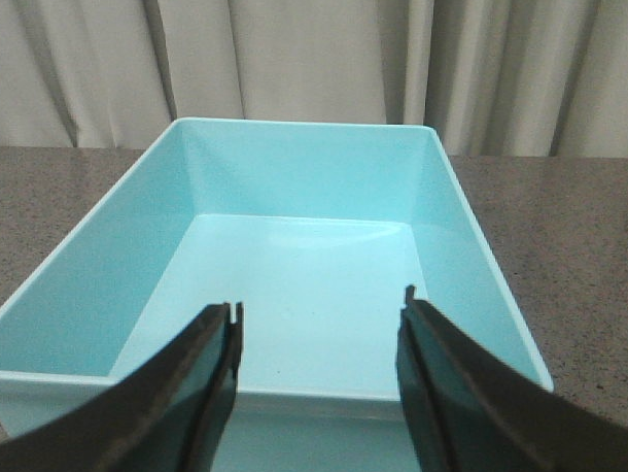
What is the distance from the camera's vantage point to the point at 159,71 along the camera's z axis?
24.39 inches

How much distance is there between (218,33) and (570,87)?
1.498 feet

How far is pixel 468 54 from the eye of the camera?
0.621 m

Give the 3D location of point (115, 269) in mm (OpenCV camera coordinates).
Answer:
(-132, 22, 339)

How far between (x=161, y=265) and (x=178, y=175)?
3.45 inches

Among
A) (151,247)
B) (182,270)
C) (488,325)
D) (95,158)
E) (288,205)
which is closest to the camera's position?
(488,325)

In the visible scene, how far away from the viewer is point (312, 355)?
0.351 metres

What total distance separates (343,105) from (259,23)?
0.463 ft

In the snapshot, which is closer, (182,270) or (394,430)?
(394,430)

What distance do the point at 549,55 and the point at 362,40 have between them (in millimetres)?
231

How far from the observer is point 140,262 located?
38.0 centimetres

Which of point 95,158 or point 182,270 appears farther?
point 95,158

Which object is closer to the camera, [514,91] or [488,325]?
[488,325]

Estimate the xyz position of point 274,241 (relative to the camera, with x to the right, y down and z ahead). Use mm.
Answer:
(-37, 5, 473)

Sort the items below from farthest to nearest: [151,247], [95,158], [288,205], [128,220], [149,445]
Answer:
[95,158] > [288,205] > [151,247] > [128,220] > [149,445]

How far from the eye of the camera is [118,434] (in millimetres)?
67

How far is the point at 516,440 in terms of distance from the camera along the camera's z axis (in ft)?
0.214

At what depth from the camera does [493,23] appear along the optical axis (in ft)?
2.018

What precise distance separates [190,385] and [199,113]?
0.591 metres

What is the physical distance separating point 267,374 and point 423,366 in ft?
0.812

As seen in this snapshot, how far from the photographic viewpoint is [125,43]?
58.7 centimetres

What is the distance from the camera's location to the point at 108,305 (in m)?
0.330

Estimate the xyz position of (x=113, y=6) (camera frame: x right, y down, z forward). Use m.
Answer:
(-0.226, -0.259, 0.566)
